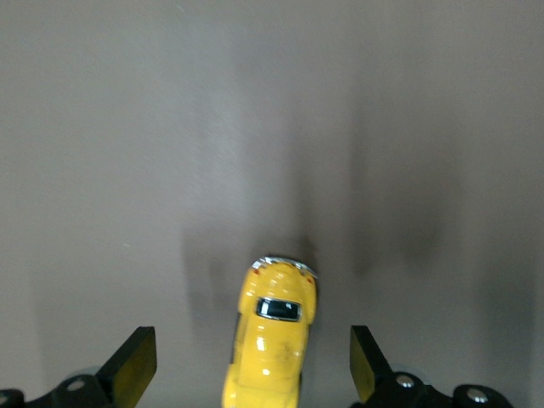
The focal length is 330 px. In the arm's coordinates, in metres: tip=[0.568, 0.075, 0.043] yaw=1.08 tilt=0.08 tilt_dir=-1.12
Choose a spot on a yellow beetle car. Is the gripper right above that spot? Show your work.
Yellow beetle car: pixel (278, 295)
Spot straight below the gripper: (256, 318)
Gap right in the picture ≈ 0.011 m
Gap up in the picture ≈ 0.011 m
Picture right, in the arm's axes = (cos(yaw), sin(yaw)) = (cos(1.08), sin(1.08)) = (0.471, 0.882)
Picture up, in the arm's axes = (-sin(yaw), cos(yaw)) = (-0.882, 0.471)
Move = gap right × picture right + gap up × picture up = 0.011 × (0.471, 0.882) + 0.011 × (-0.882, 0.471) = (-0.005, 0.015) m
Target = tip + move = (0.568, 0.075) + (-0.005, 0.015) = (0.563, 0.090) m
Length of the move = √((-0.005)² + 0.015²) = 0.016 m
Lined up (within 0.02 m)? 0.016 < 0.02, so yes
